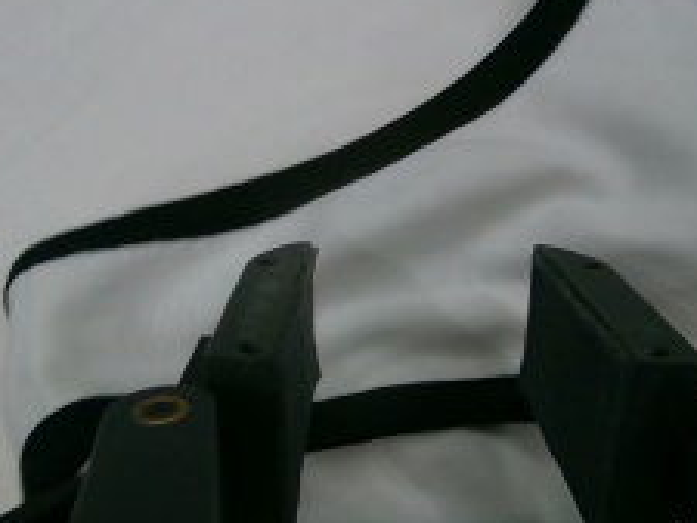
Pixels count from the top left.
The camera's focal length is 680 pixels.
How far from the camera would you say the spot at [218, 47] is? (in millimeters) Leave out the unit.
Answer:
158
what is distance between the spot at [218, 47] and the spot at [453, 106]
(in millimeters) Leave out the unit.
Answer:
57
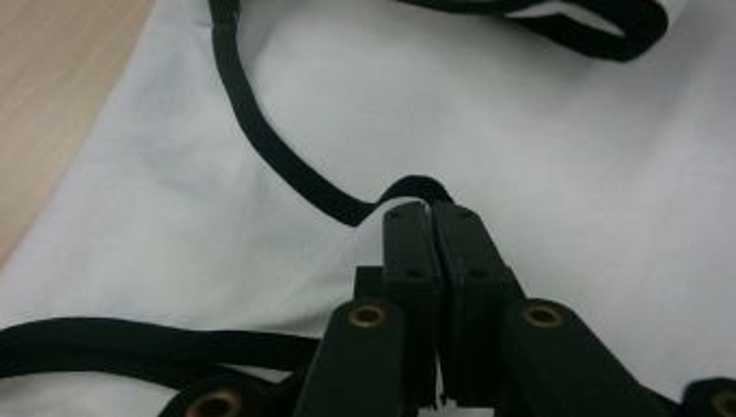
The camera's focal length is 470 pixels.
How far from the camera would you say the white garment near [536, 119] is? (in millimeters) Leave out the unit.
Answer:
142
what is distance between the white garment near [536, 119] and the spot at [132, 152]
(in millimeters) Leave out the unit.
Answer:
148
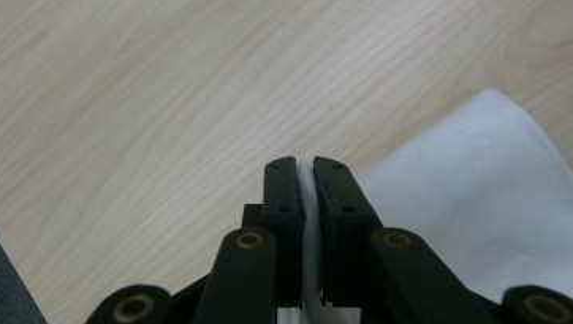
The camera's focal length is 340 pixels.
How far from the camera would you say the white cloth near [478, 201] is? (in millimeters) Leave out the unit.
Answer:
209
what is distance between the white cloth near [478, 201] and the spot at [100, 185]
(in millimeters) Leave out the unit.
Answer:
253
